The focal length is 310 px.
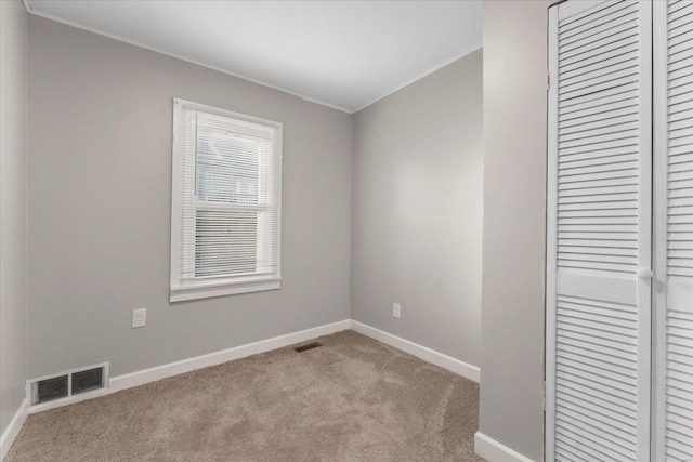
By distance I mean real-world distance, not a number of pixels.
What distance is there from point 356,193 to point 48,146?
97.0 inches

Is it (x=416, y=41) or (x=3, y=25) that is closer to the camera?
(x=3, y=25)

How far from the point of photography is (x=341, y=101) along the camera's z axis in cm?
323

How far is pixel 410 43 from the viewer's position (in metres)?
2.25

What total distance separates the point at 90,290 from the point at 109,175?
0.78m

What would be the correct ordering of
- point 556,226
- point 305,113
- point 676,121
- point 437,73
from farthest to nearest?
point 305,113, point 437,73, point 556,226, point 676,121

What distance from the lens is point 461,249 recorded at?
242 cm

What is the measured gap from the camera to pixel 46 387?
6.30 ft

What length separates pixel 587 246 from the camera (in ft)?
4.02

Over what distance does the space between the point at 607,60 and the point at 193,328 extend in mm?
2925

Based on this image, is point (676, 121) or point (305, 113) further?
point (305, 113)

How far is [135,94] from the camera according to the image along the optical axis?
87.6 inches

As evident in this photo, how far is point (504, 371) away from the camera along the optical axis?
1475mm

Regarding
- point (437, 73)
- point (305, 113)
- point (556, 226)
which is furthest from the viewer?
point (305, 113)

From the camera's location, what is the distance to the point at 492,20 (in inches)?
59.6

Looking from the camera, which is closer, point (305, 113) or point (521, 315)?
point (521, 315)

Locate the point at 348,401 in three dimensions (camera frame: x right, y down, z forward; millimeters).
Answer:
(11, 1110, 2018)

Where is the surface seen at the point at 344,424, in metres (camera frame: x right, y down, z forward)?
(-0.01, 1.11, 1.79)

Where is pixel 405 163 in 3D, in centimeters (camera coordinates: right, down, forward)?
(55, -62, 288)

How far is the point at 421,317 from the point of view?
8.93 ft

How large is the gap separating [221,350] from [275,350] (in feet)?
1.58

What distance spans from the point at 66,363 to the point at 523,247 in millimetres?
2768

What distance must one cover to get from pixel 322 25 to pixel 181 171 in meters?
1.47
